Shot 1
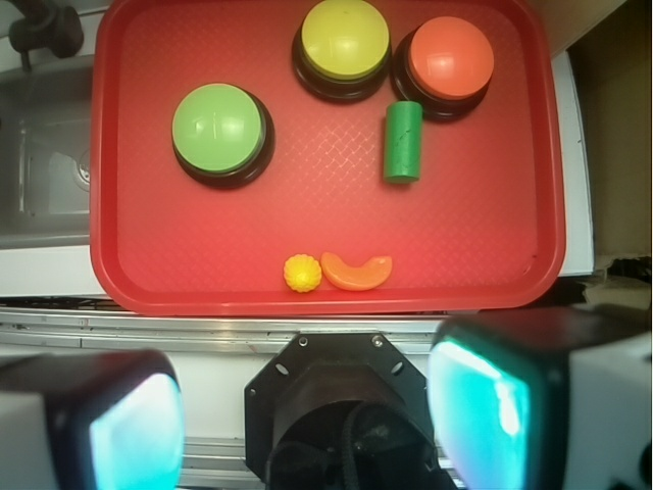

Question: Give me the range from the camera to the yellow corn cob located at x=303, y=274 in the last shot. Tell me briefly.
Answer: Maybe 25.7 cm.

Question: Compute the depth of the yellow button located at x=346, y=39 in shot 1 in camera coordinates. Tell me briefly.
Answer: 26.0 cm from the camera.

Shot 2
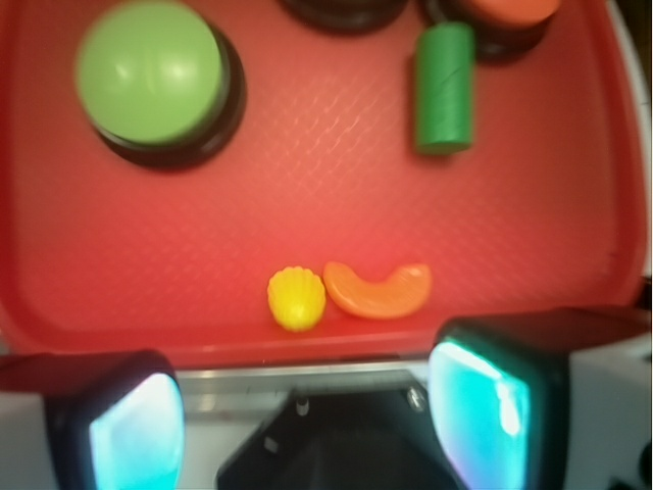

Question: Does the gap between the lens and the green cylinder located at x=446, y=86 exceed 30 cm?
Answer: no

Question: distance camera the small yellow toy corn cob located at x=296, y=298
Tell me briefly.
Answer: About 16.2 cm.

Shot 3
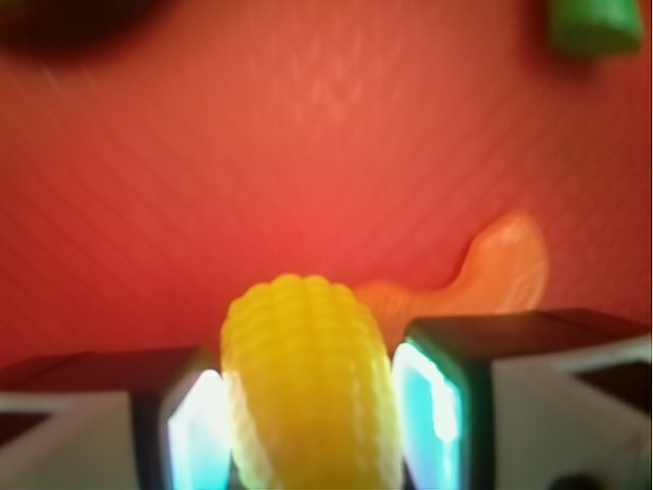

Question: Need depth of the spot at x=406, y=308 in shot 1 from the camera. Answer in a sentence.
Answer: It's 27.5 cm away.

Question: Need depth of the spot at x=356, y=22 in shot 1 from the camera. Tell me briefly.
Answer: Somewhere near 26.0 cm.

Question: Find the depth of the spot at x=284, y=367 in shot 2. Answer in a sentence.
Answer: It's roughly 18.1 cm from the lens.

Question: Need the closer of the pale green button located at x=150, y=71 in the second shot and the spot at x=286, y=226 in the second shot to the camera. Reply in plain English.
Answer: The pale green button located at x=150, y=71 in the second shot, it seems.

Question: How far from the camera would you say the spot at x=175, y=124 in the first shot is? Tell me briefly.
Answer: About 25.4 cm from the camera.

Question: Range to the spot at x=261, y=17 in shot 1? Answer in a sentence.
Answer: I'd estimate 29.6 cm.

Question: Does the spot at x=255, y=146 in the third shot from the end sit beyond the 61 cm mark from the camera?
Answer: no

